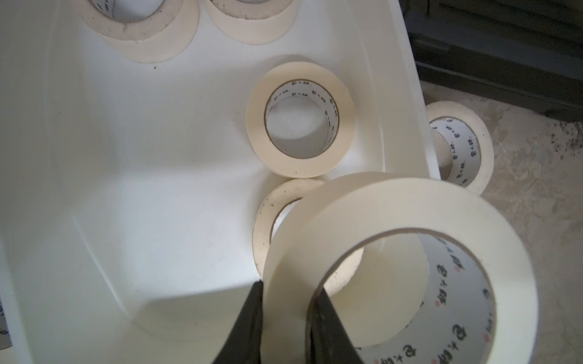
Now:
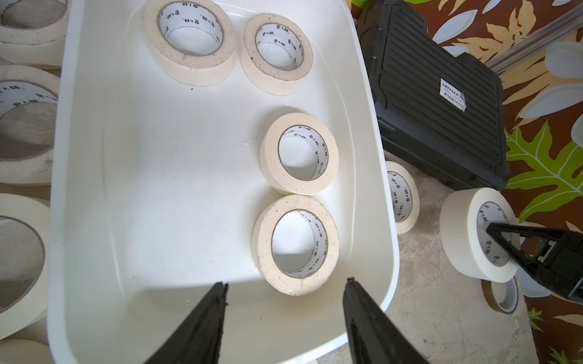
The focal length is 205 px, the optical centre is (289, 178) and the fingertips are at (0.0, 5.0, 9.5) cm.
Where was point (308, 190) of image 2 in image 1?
[313, 170]
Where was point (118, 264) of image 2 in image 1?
[111, 283]
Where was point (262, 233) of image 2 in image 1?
[257, 235]
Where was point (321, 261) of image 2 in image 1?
[339, 259]
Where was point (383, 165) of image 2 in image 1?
[422, 109]
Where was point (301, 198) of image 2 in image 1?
[304, 183]
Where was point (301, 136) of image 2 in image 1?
[301, 94]
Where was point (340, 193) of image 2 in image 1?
[364, 162]
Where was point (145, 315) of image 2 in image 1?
[154, 327]
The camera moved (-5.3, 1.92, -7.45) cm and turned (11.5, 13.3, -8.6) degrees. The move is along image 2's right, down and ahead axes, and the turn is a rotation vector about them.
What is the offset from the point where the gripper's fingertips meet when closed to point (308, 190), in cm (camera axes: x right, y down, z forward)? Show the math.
Same point in image 1: (313, 170)
Lens distortion: small
Without the rotation = (313, 170) rotated by (-11.5, -13.3, 8.6) degrees = (263, 212)
Disparity in x = 263 − 308 = -45 px
Pixels from centre = 263 − 289 = -26 px
Depth = (focal length × move right − pixels from centre × move ahead) ÷ disparity = (205 × (-5.3) − (-26) × (-7.45)) ÷ (-45) = (-1086.5 − 193.7) ÷ (-45) = -1280.2 ÷ (-45) = 28.4 cm
Right of the camera ≈ 2.6 cm
Down from the camera ≈ 1.5 cm
Offset = (right, down, depth) − fingertips = (2.6, 1.5, 28.4) − (0.0, 5.0, 9.5) = (2.6, -3.5, 18.9) cm
Would closing now pinch that exact spot? no
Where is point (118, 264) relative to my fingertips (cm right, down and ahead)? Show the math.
Same point in image 1: (111, 283)
Lens distortion: small
Without the rotation = (111, 283) rotated by (-11.5, -13.3, 8.6) degrees = (-66, 342)
Disparity in x = -66 − 118 = -184 px
Pixels from centre = -66 − 289 = -355 px
Depth = (focal length × move right − pixels from centre × move ahead) ÷ disparity = (205 × (-5.3) − (-355) × (-7.45)) ÷ (-184) = (-1086.5 − 2644.75) ÷ (-184) = -3731.25 ÷ (-184) = 20.3 cm
Right of the camera ≈ -17.0 cm
Down from the camera ≈ 8.0 cm
Offset = (right, down, depth) − fingertips = (-17.0, 8.0, 20.3) − (0.0, 5.0, 9.5) = (-17.0, 3.0, 10.8) cm
Would closing now pinch that exact spot? no
